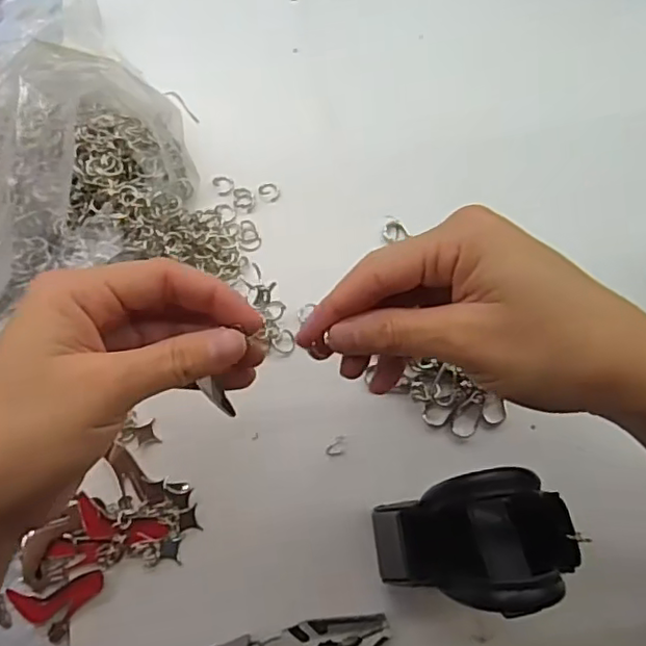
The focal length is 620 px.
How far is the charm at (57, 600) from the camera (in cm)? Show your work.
Opposite edges: (9, 603), (104, 582)
Physical span ≈ 4.6 cm
Span in the image = √((104 - 9)² + (603 - 582)²) = 97 px
Distance from the camera = focal length × physical span / span in the image = 620 × 4.6 / 97 = 29.4 cm
